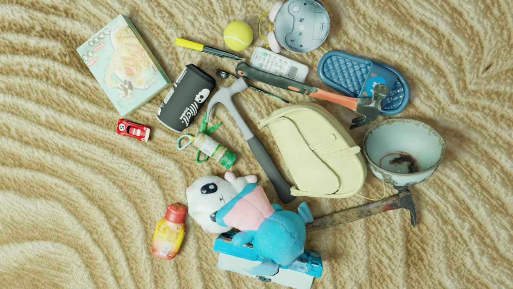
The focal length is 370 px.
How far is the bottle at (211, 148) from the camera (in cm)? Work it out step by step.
Edge pixels: (194, 136), (233, 163)
True size across the line of sight: about 11.2 cm
Size in the image = sqrt((233 - 194)^2 + (163 - 136)^2) = 47 px
Distance from the camera = focal length * true size / size in the image = 370 * 11.2 / 47 = 88.2 cm
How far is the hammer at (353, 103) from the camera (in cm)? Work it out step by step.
Edge pixels: (235, 70), (387, 95)
True size across the line of sight: about 33.7 cm
Size in the image = sqrt((387 - 235)^2 + (95 - 70)^2) = 154 px
Distance from the camera = focal length * true size / size in the image = 370 * 33.7 / 154 = 81.0 cm
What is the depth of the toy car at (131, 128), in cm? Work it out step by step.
Edge pixels: (117, 125), (149, 134)
True size across the line of sight: about 8.3 cm
Size in the image = sqrt((149 - 117)^2 + (134 - 125)^2) = 33 px
Distance from the camera = focal length * true size / size in the image = 370 * 8.3 / 33 = 93.1 cm
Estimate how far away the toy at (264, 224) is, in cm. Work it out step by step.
Edge pixels: (245, 186), (292, 263)
True size across the line of sight: about 19.4 cm
Size in the image = sqrt((292 - 245)^2 + (263 - 186)^2) = 90 px
Distance from the camera = focal length * true size / size in the image = 370 * 19.4 / 90 = 79.8 cm
